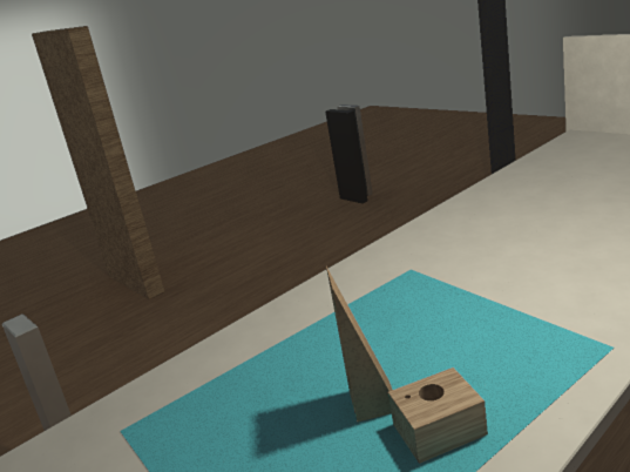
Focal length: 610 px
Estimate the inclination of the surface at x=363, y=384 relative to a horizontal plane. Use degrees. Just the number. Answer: 90
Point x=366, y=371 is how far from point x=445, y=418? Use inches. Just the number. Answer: 4.7
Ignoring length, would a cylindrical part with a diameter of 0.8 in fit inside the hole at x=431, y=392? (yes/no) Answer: Yes
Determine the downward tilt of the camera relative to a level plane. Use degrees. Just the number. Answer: 23
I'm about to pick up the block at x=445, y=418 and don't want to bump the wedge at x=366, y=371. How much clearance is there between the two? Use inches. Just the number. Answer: 0.7
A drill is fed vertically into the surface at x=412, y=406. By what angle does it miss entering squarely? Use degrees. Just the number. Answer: 0
